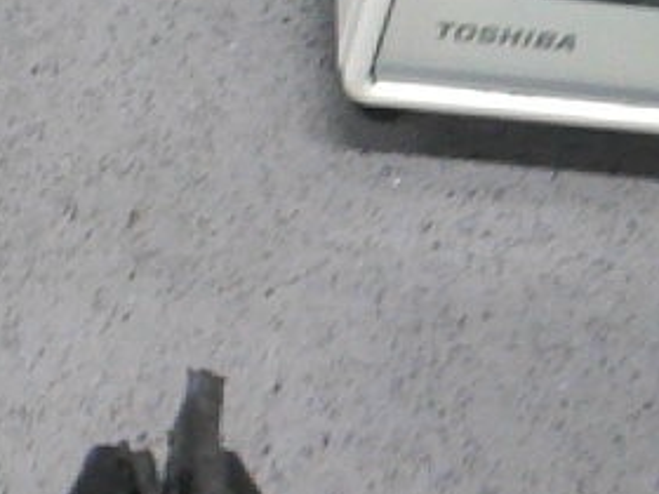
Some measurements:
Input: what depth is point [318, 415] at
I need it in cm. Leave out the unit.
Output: 31.6
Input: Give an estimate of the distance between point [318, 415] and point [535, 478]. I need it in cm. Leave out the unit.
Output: 5.9
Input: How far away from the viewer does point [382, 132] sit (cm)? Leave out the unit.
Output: 39.1
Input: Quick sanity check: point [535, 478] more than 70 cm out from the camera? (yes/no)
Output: No
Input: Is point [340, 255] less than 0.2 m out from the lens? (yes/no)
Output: No
